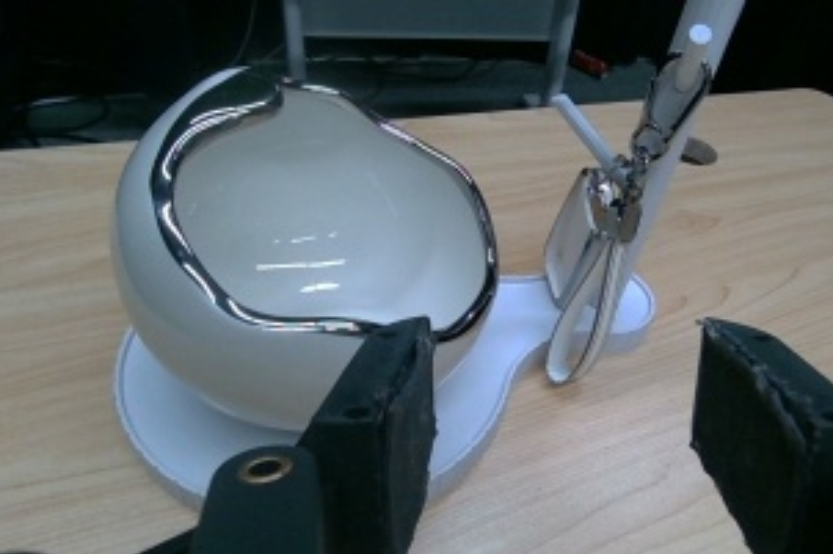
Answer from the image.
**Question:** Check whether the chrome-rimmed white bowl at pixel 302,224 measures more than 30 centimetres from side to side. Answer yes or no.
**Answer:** No

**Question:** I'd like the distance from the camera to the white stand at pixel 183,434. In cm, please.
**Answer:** 23.1 centimetres.

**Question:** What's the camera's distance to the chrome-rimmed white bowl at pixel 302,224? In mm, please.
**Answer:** About 261 millimetres.

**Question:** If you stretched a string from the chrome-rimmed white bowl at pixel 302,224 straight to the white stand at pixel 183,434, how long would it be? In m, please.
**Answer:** roughly 0.098 metres

